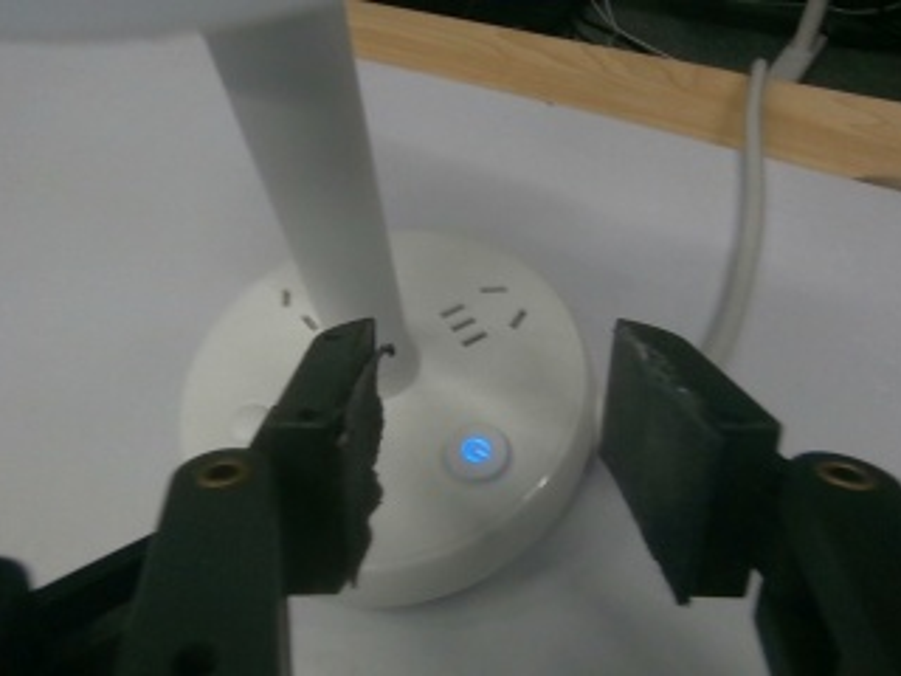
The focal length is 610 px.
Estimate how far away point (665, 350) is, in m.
0.087
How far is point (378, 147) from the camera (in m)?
0.289
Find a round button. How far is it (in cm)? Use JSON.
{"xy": [477, 452], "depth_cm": 15.0}
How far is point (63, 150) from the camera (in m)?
0.320
